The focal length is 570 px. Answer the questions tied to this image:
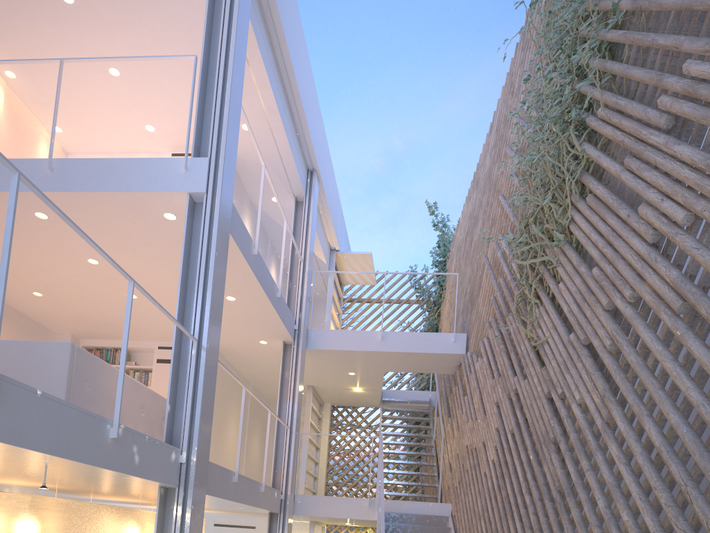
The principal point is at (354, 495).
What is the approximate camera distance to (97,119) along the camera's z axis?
12.5 feet

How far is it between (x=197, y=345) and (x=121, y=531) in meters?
1.58

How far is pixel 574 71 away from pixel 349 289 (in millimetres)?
4552

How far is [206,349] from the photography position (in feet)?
8.18

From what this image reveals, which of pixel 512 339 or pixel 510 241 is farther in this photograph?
pixel 512 339

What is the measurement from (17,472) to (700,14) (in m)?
2.65

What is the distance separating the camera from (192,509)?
2.44 m

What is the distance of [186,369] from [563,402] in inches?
63.6

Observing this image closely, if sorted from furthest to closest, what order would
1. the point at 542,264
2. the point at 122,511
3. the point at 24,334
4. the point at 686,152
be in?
1. the point at 24,334
2. the point at 122,511
3. the point at 542,264
4. the point at 686,152

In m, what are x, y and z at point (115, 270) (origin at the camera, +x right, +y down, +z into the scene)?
(-1.43, -1.34, 3.40)

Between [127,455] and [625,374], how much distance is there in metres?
1.64

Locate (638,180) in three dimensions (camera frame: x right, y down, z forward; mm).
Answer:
(802, -890, 1612)

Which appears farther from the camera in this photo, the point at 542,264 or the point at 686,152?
the point at 542,264

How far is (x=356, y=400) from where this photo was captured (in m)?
6.06

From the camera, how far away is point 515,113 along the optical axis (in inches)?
82.8

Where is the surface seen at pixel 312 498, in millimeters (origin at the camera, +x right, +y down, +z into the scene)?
(-332, 20, 4441)

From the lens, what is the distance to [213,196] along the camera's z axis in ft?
8.47

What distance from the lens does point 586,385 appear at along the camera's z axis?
1876mm

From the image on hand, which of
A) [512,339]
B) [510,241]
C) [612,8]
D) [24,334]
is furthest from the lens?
[24,334]

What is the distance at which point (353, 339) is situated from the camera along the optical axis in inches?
178

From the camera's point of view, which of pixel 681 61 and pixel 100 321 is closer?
pixel 681 61

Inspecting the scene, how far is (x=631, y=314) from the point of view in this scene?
1.60 metres

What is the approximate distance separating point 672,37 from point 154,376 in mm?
3980
